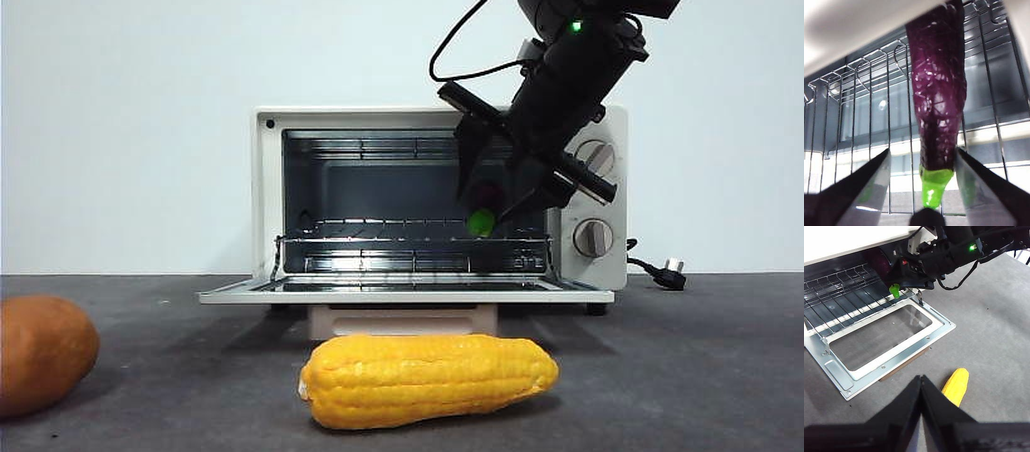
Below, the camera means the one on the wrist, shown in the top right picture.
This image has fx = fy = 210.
For the fingertips to meet the eggplant @ column 939, row 99, what sideways, vertical and forward/back shift is required? No need to be exact. -> Move the gripper 8 millimetres right, 40 millimetres up and 14 millimetres back.
